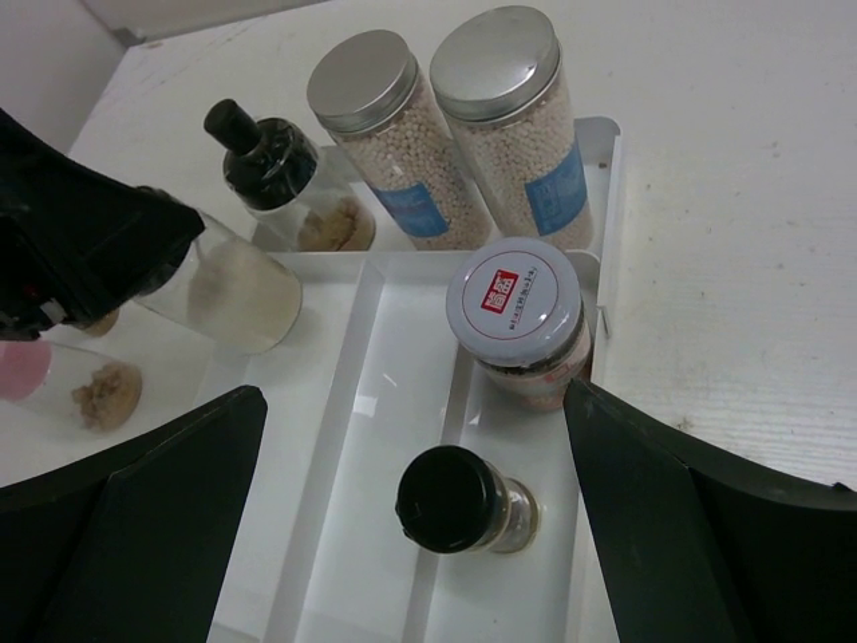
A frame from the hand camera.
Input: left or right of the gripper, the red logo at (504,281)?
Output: right
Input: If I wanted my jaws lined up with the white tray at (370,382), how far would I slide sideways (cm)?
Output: 3.6 centimeters to the left
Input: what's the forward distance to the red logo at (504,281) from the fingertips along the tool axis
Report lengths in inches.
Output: ~3.6 inches
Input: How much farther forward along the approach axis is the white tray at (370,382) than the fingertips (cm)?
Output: ~12.1 centimeters
